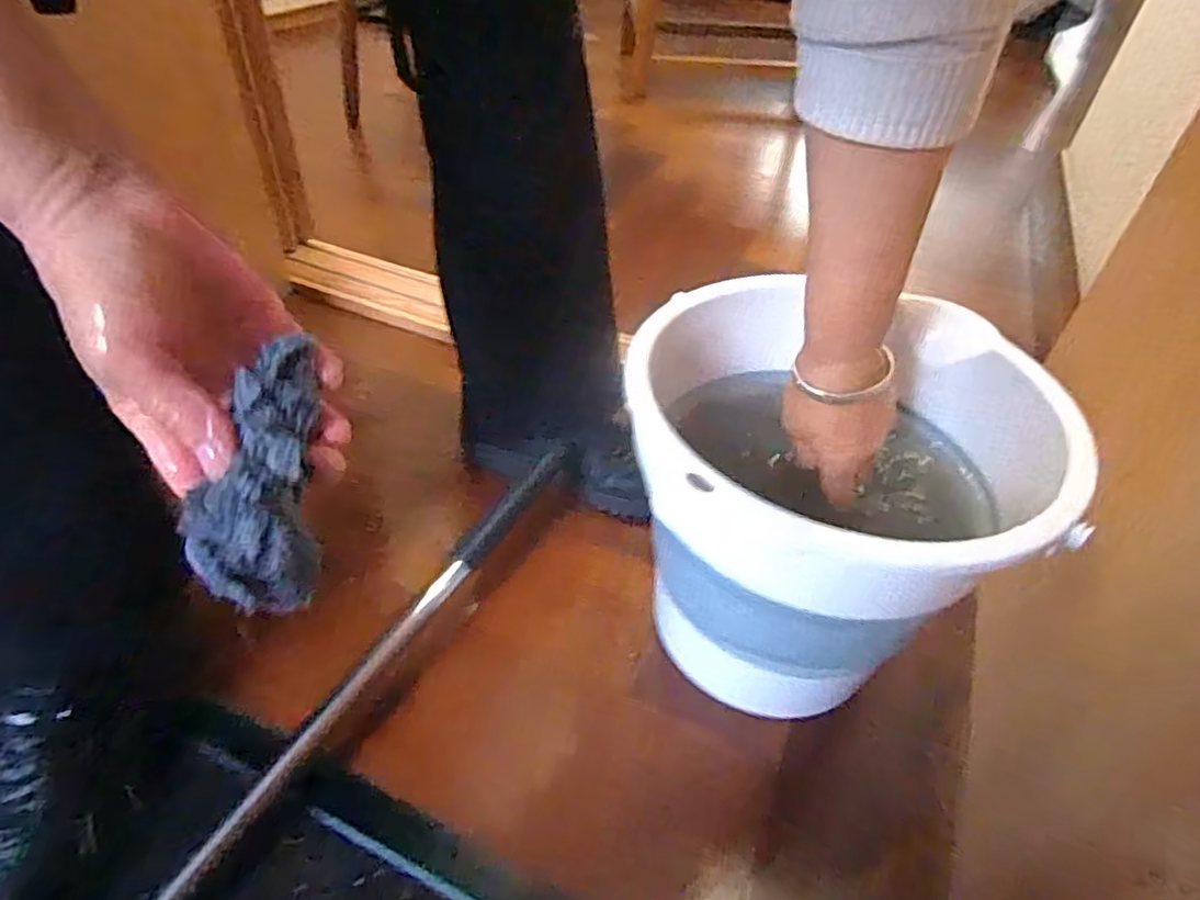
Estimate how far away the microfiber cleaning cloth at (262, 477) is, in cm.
25.4
